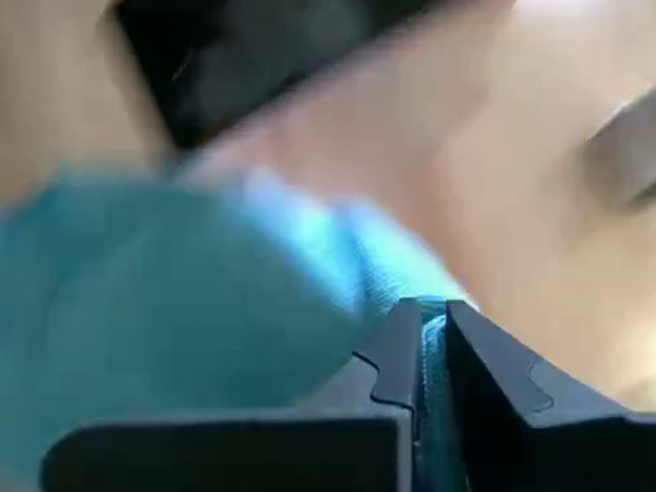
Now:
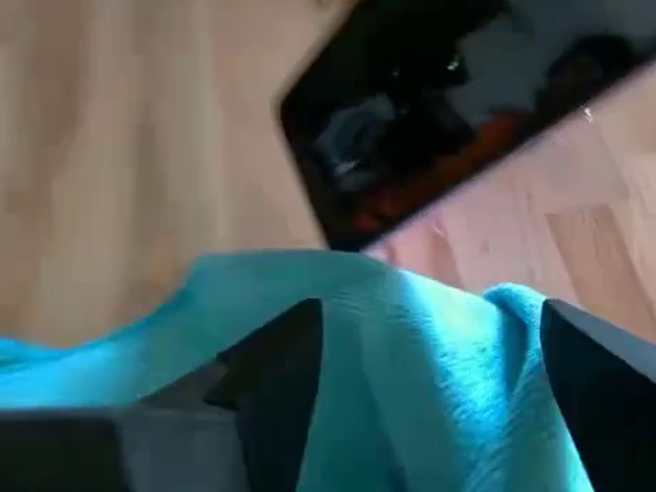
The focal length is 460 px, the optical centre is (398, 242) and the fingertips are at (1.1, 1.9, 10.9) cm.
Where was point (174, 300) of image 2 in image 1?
[31, 207]
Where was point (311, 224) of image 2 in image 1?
[157, 135]
